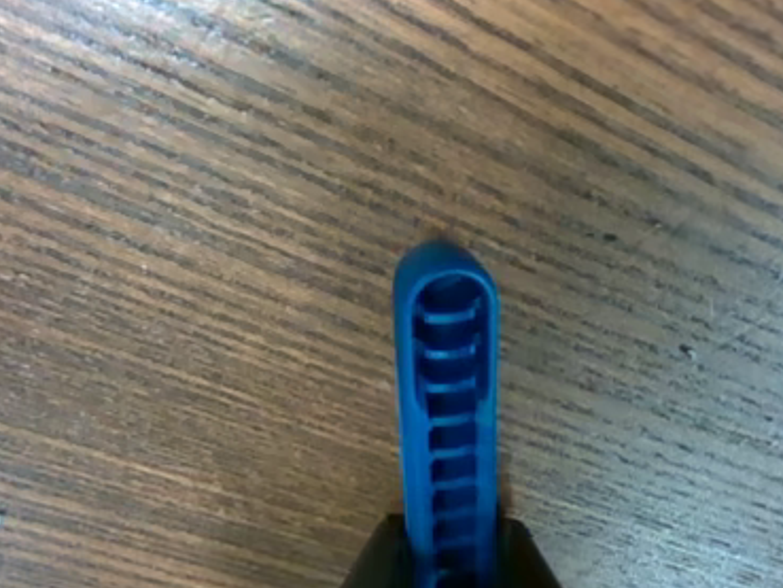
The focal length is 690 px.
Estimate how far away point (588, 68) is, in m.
0.07
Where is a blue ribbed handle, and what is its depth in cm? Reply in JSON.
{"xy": [446, 304], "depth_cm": 8.0}
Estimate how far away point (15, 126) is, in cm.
7.4
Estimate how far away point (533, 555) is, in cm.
8.0
